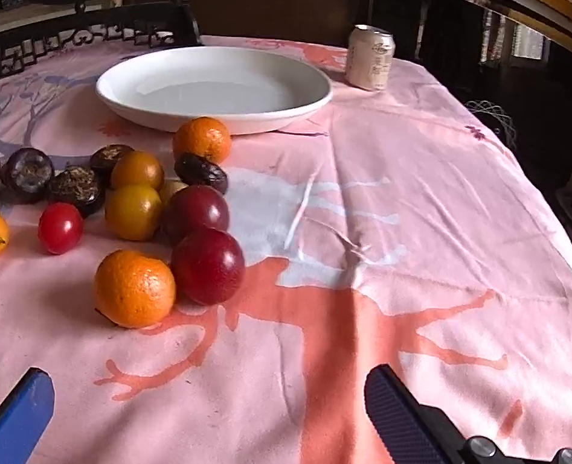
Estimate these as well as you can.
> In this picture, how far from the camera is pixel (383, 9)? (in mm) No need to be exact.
994
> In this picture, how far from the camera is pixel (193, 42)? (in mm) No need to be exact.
533
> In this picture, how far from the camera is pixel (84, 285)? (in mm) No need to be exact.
185
